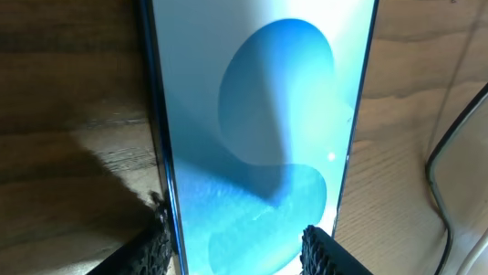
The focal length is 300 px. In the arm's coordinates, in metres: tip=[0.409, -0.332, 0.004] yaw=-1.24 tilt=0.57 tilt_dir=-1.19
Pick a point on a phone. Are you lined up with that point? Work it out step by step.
Phone: pixel (257, 35)
Spot straight below the gripper: (228, 237)
Gap right in the image ≈ 0.008 m
Gap up in the image ≈ 0.063 m
Image right, in the arm's axes = (cos(yaw), sin(yaw)) = (cos(-1.24), sin(-1.24)) = (0.325, -0.946)
Image up, in the arm's axes = (-sin(yaw), cos(yaw)) = (0.946, 0.325)
Move = gap right × image right + gap up × image up = 0.008 × (0.325, -0.946) + 0.063 × (0.946, 0.325) = (0.062, 0.013) m
New position = tip + move = (0.409, -0.332) + (0.062, 0.013) = (0.471, -0.319) m
Distance to move = √(0.062² + 0.013²) = 0.063 m
Lined up (within 0.02 m)? 0.063 ≥ 0.02, so no
